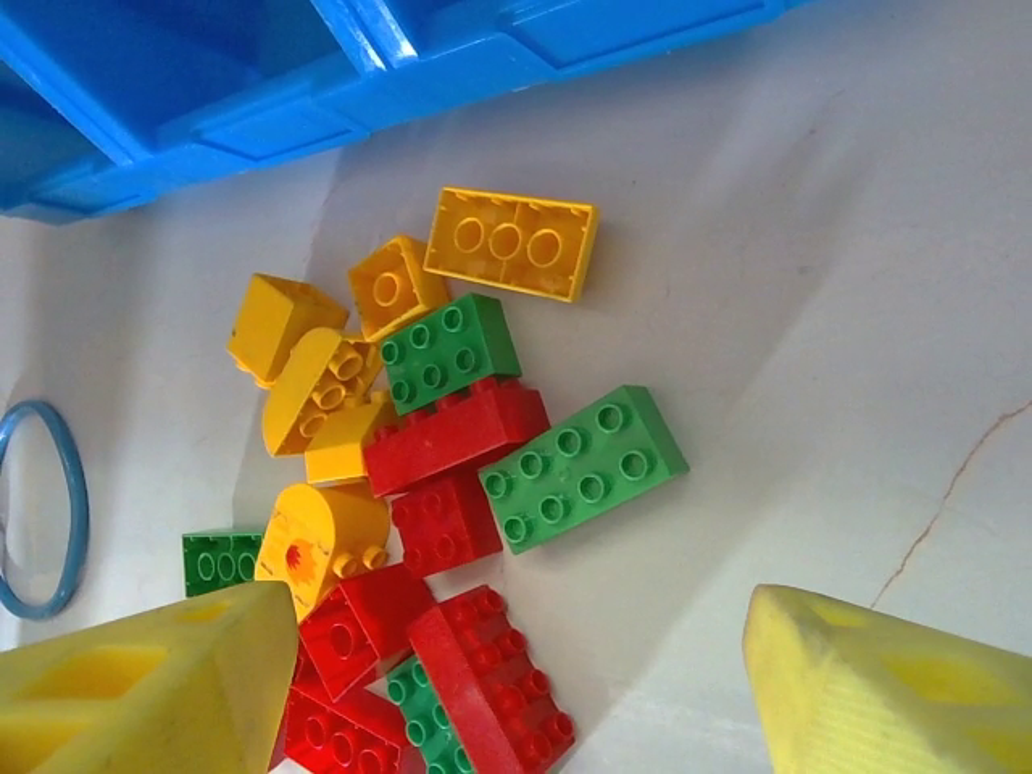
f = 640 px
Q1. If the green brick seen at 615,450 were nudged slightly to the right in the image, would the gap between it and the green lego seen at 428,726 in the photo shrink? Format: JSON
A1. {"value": "no"}

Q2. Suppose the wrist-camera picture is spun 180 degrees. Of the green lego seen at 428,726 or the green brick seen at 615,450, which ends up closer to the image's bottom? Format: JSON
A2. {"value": "the green brick"}

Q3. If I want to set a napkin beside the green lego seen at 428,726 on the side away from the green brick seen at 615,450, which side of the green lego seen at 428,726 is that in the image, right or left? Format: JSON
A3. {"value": "left"}

